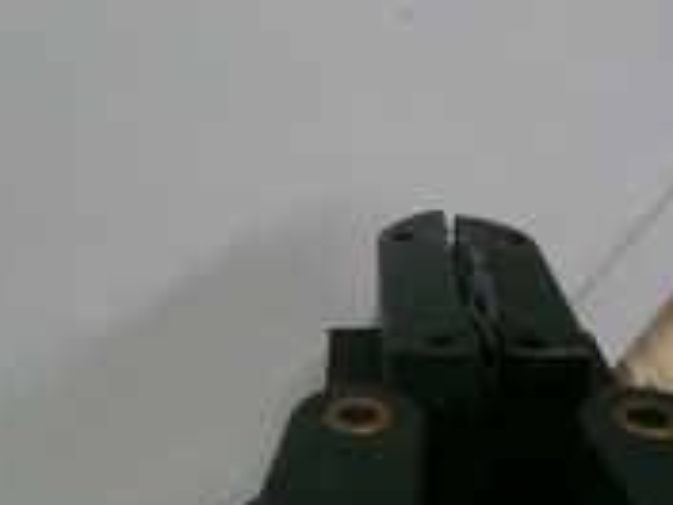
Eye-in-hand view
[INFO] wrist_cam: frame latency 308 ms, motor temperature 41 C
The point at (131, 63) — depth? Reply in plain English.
The point at (131, 63) is at a depth of 12.6 centimeters.

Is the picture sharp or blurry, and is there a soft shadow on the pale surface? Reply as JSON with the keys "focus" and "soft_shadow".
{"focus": "blurry", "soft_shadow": true}

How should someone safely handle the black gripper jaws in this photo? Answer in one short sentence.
Keep your fingers out from between the jaws while the gripper is powered.

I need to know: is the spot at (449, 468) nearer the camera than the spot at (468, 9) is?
Yes.

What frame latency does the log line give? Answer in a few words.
308 ms

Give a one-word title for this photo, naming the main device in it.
Gripper

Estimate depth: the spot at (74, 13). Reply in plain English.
Judging by eye, the spot at (74, 13) is 12.8 centimeters from the camera.

